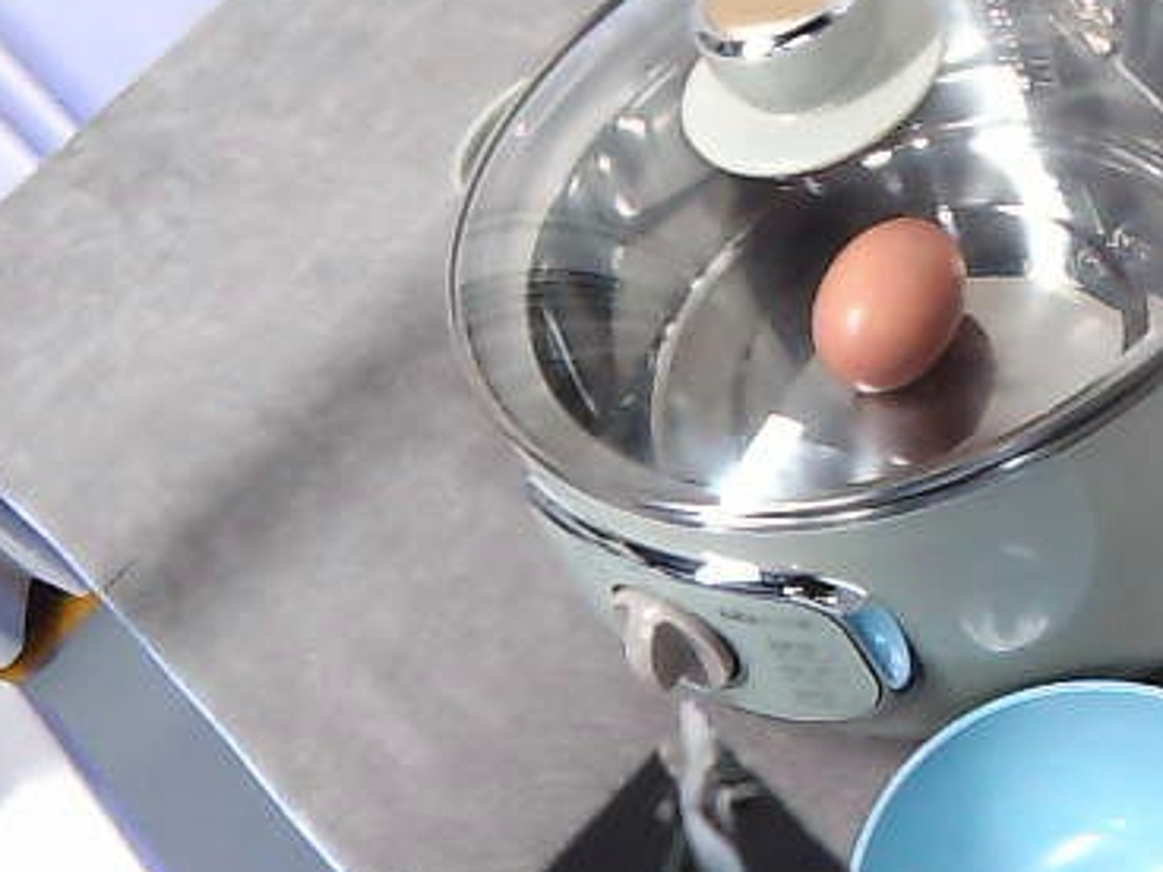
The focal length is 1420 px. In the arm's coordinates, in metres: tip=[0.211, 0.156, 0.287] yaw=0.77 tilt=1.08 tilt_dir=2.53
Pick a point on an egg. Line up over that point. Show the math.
Egg: at (892, 292)
Going straight down, the gripper lands: below the picture
Error right in the picture ≈ 0.003 m
Error up in the picture ≈ 0.247 m
Picture right, in the arm's axes = (cos(yaw), sin(yaw)) = (cos(0.77), sin(0.77)) = (0.718, 0.696)
Picture up, in the arm's axes = (-sin(yaw), cos(yaw)) = (-0.696, 0.718)
Move = error right * picture right + error up * picture up = 0.003 * (0.718, 0.696) + 0.247 * (-0.696, 0.718) = (-0.170, 0.179) m
Target = tip + move = (0.211, 0.156) + (-0.170, 0.179) = (0.041, 0.335) m
Distance to move = sqrt((-0.170)^2 + 0.179^2) = 0.247 m
Lined up before the move (within 0.02 m)? 0.247 >= 0.02, so no
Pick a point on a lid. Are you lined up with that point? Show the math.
Lid: at (1044, 55)
Going straight down, the gripper lands: below the picture
Error right in the picture ≈ 0.059 m
Error up in the picture ≈ 0.318 m
Picture right, in the arm's axes = (cos(yaw), sin(yaw)) = (cos(0.77), sin(0.77)) = (0.718, 0.696)
Picture up, in the arm's axes = (-sin(yaw), cos(yaw)) = (-0.696, 0.718)
Move = error right * picture right + error up * picture up = 0.059 * (0.718, 0.696) + 0.318 * (-0.696, 0.718) = (-0.179, 0.269) m
Target = tip + move = (0.211, 0.156) + (-0.179, 0.269) = (0.032, 0.425) m
Distance to move = sqrt((-0.179)^2 + 0.269^2) = 0.323 m
Lined up (within 0.02 m)? 0.323 >= 0.02, so no
